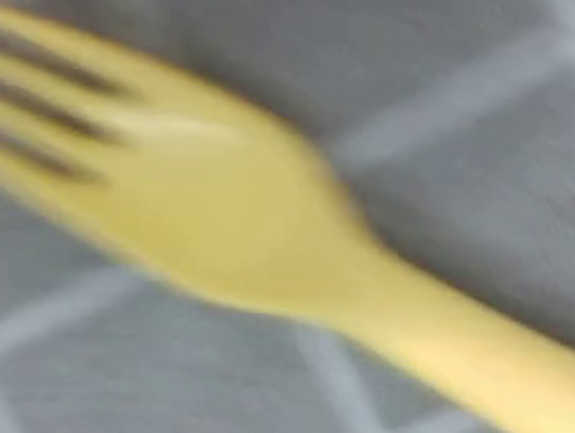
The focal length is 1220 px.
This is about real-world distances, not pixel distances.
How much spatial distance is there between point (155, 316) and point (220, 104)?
0.036m

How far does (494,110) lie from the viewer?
0.187 m

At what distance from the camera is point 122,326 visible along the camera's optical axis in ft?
0.636

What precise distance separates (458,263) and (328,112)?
31 millimetres

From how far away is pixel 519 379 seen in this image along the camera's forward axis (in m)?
0.190

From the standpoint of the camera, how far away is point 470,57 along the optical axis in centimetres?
18.5

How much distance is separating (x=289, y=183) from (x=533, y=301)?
0.042 meters

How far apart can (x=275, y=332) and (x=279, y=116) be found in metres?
0.034

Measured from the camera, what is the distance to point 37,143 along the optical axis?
0.614 ft

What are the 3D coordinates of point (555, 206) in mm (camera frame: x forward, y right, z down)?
(190, 40, -1)

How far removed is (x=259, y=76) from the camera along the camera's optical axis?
0.186 m

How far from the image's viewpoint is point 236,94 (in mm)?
187

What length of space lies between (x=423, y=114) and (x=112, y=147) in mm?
47

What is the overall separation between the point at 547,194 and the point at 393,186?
0.075 ft

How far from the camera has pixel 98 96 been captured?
184 mm

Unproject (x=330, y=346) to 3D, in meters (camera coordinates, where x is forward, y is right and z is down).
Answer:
(0.195, 0.007, 0.021)

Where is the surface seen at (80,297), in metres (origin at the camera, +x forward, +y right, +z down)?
(0.193, -0.033, 0.013)

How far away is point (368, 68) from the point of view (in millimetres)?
186
